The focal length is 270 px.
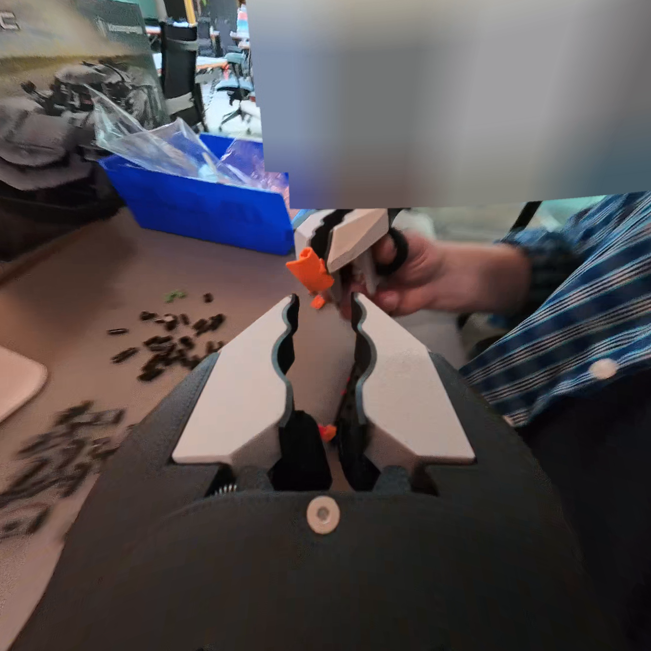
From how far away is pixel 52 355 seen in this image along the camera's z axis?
28.1cm

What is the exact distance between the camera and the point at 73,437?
22.6 cm

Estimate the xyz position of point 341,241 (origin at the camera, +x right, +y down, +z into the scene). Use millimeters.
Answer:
(9, -45, 145)

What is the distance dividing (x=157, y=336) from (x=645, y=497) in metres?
0.390

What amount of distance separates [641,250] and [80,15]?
68.1 cm

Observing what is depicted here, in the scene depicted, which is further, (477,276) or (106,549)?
(477,276)

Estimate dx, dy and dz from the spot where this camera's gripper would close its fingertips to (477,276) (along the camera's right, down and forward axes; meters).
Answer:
(0.152, -0.033, 0.121)

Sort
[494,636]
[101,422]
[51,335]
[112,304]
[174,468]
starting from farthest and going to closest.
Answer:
[112,304], [51,335], [101,422], [174,468], [494,636]

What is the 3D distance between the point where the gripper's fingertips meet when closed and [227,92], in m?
4.494

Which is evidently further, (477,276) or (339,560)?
(477,276)

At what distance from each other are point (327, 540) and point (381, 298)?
0.196 meters

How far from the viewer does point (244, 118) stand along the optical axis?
3.634 m

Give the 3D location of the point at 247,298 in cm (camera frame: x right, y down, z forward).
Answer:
(-10.5, -3.6, 36.4)

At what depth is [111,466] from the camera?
6.1 cm

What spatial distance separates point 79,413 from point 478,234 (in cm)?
245.3

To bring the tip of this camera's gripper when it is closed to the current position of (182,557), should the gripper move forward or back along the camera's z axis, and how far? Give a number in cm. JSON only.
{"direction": "back", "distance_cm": 10.8}

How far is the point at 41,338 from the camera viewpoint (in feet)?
0.964

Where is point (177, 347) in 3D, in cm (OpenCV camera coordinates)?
(-16.2, 2.4, 29.9)

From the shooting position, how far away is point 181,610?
0.128ft

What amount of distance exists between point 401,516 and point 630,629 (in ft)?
0.627

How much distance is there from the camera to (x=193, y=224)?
0.432 metres

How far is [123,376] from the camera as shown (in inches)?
10.66

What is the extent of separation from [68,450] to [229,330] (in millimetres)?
168

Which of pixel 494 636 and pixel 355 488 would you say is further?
pixel 355 488

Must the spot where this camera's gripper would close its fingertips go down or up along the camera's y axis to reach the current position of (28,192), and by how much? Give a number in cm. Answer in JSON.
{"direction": "up", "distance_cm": 17.0}

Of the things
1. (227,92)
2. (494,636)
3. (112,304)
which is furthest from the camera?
(227,92)

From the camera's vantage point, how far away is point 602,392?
0.168 m
